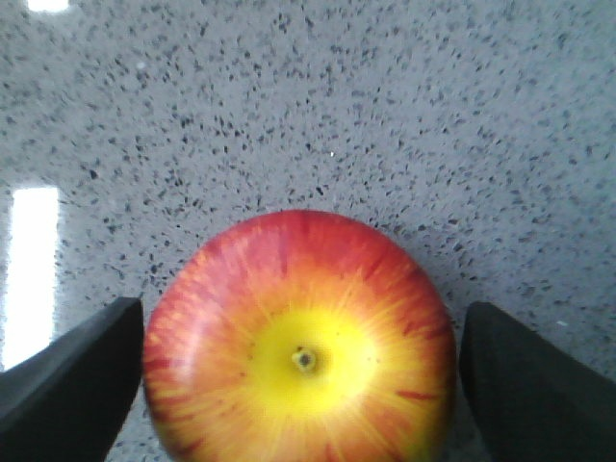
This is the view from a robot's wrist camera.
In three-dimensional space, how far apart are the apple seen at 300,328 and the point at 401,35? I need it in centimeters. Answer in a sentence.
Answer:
The straight-line distance between the apple seen at 300,328 and the point at 401,35 is 12.9 cm.
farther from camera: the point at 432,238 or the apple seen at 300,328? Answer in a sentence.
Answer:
Comparing the apple seen at 300,328 and the point at 432,238, the more distant object is the point at 432,238.
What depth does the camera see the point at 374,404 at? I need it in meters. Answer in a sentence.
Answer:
The estimated depth of the point at 374,404 from the camera is 0.091 m.
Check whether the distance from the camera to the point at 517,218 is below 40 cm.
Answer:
yes
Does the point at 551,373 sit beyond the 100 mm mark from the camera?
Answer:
no
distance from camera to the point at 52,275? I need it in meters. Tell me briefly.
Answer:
The point at 52,275 is at a depth of 0.159 m.
